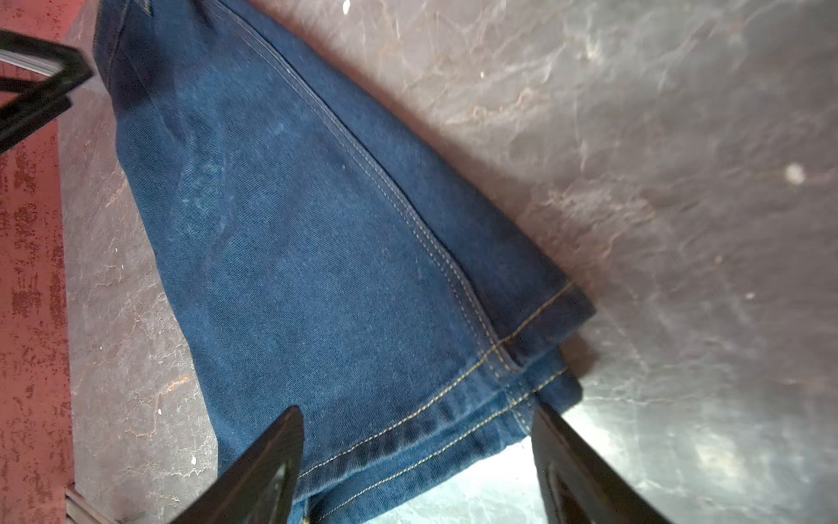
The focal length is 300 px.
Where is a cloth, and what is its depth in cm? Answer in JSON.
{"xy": [365, 299], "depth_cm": 16.6}
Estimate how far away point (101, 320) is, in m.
0.420
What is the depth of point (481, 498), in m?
0.150
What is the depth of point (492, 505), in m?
0.148
